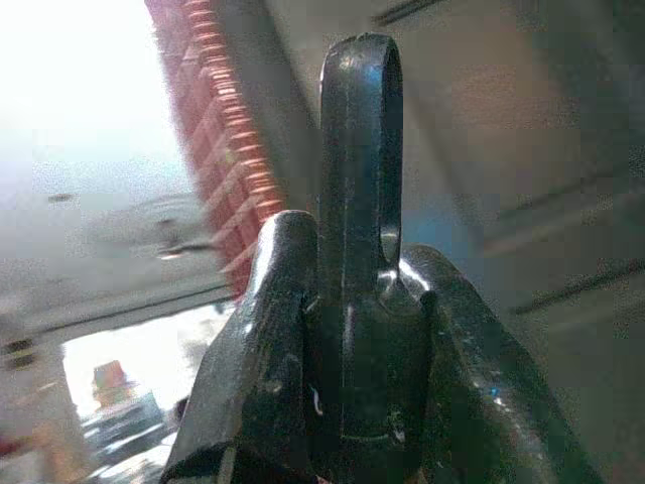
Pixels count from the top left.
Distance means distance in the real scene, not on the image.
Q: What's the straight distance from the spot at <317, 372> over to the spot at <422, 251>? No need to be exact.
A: 0.03 m
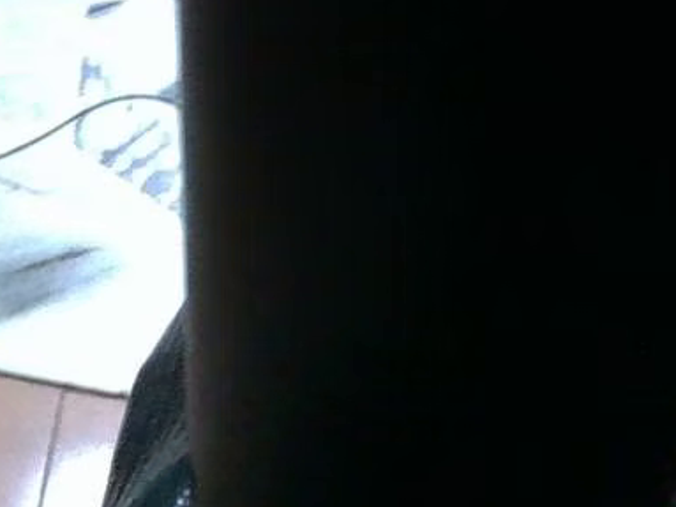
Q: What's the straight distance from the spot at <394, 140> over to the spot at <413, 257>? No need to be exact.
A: 0.01 m
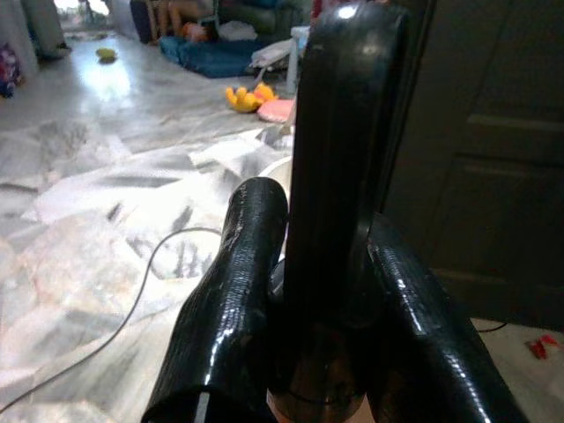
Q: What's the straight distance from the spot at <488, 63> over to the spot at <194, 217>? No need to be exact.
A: 1.06 m
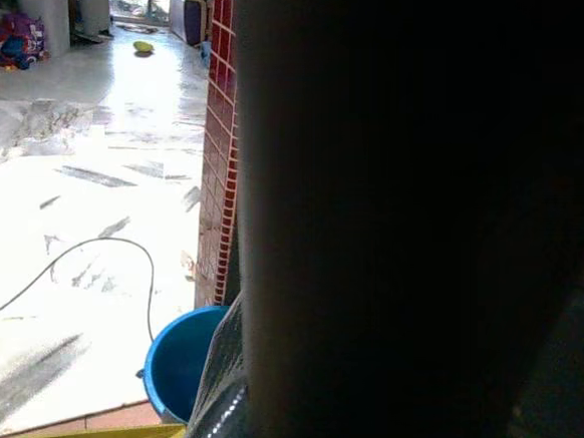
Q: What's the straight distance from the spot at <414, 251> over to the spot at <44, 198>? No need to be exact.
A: 1.65 m
